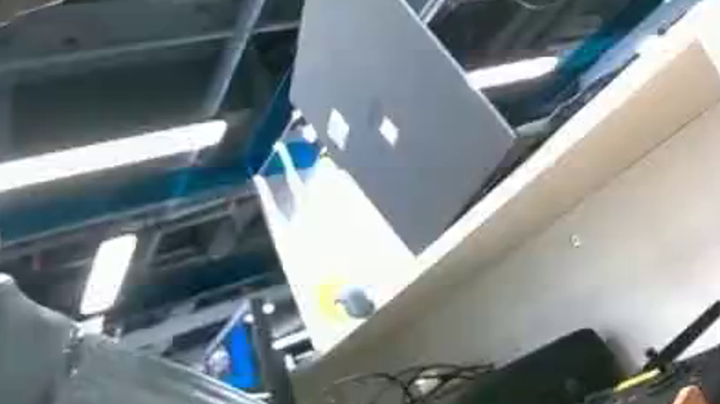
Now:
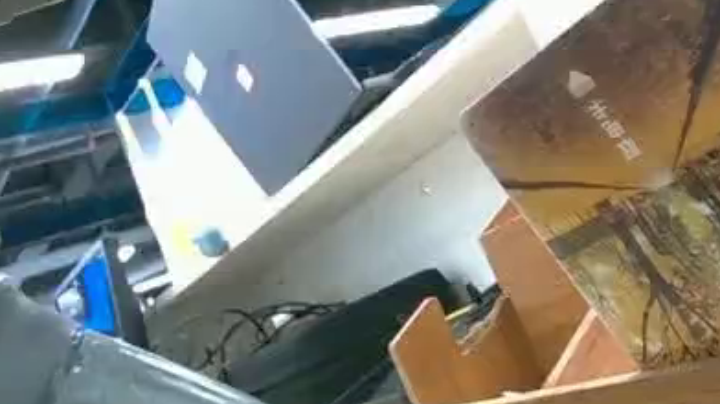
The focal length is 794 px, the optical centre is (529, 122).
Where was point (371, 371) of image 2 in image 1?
out of view
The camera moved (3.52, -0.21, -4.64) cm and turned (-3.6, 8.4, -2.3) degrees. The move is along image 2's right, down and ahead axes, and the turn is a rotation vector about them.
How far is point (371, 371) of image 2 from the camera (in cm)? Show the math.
Same point in image 1: out of view, so can't triangulate
Depth by eye ~ 72.7 cm
